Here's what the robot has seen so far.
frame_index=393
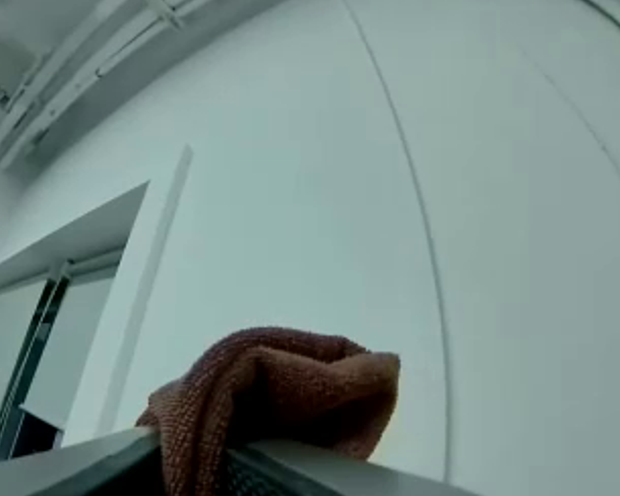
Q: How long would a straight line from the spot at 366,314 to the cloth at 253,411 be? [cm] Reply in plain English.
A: The real-world distance between the spot at 366,314 and the cloth at 253,411 is approximately 28.4 cm.
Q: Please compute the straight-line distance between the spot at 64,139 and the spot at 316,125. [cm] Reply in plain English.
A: From the spot at 64,139 to the spot at 316,125 it is 251.3 cm.
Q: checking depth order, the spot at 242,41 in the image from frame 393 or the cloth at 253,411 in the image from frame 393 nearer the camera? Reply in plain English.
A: Looking at the spot at 242,41 in the image from frame 393 and the cloth at 253,411 in the image from frame 393, what sits nearer the lens is the cloth at 253,411 in the image from frame 393.
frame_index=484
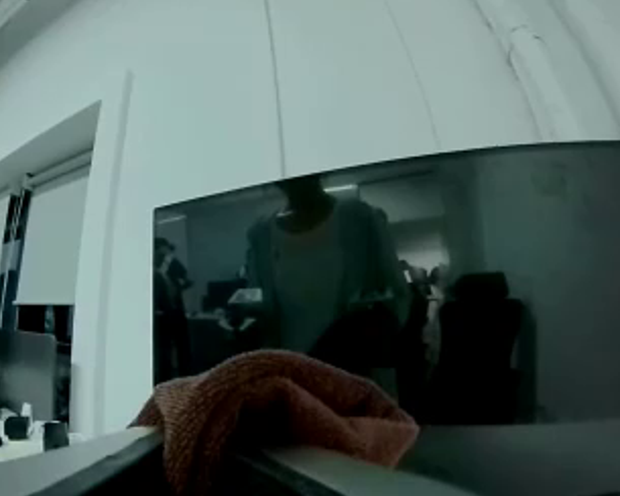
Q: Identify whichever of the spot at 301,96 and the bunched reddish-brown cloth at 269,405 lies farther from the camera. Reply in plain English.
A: Out of the spot at 301,96 and the bunched reddish-brown cloth at 269,405, the one further from the camera is the spot at 301,96.
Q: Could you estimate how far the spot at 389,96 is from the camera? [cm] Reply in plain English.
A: The image puts the spot at 389,96 at a depth of 64.7 cm.
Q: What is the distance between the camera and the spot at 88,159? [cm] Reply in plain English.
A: From where the picture was taken, the spot at 88,159 is about 99.2 cm away.
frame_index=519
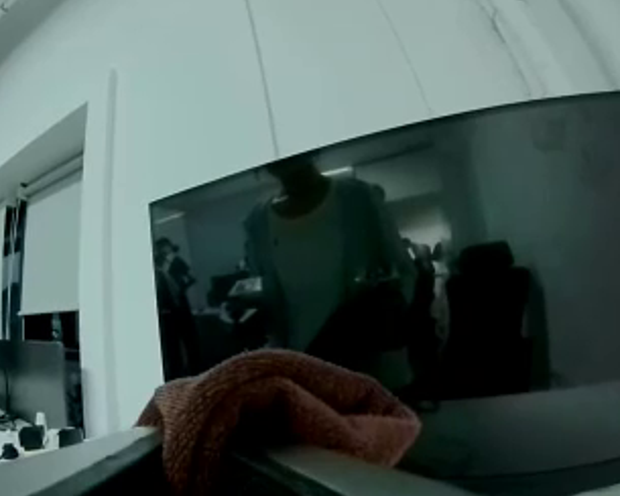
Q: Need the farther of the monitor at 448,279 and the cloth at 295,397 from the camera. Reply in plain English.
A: In this photo, of the monitor at 448,279 and the cloth at 295,397, the more distant one is the monitor.
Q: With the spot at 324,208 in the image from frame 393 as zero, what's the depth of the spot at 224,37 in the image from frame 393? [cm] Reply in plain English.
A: From the viewpoint, the spot at 224,37 in the image from frame 393 is farther than the spot at 324,208 in the image from frame 393 by approximately 74.5 cm.
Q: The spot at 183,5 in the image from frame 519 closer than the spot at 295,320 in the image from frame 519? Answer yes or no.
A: no
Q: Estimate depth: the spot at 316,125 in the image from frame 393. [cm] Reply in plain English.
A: The z-distance from the camera to the spot at 316,125 in the image from frame 393 is 59.0 cm.
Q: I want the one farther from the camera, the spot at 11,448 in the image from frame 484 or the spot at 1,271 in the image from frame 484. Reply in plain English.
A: Of the spot at 11,448 in the image from frame 484 and the spot at 1,271 in the image from frame 484, the more distant from the viewpoint is the spot at 1,271 in the image from frame 484.
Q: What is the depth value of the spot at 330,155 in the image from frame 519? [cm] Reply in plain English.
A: Seen from the camera, the spot at 330,155 in the image from frame 519 lies at a depth of 33.1 cm.
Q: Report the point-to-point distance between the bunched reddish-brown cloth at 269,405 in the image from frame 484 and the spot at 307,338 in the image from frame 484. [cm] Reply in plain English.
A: The 3D distance between the bunched reddish-brown cloth at 269,405 in the image from frame 484 and the spot at 307,338 in the image from frame 484 comes to 23.5 cm.
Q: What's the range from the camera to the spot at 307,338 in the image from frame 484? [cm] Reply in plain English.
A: Relative to the camera, the spot at 307,338 in the image from frame 484 sits at a depth of 32.0 cm.
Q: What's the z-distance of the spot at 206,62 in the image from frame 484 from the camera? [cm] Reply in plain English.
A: The camera's distance to the spot at 206,62 in the image from frame 484 comes out to 76.9 cm.
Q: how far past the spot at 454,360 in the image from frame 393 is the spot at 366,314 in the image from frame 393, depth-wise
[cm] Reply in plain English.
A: Taking the spot at 454,360 in the image from frame 393 as the reference, the spot at 366,314 in the image from frame 393 is farther away by 5.6 cm.
